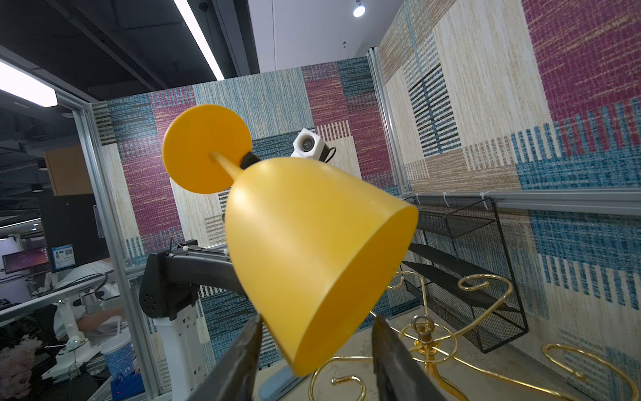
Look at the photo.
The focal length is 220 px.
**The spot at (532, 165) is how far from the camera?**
About 17.8 in

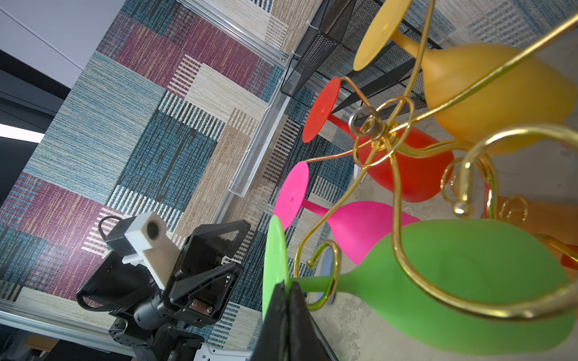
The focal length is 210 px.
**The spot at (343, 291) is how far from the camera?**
About 5.3 in

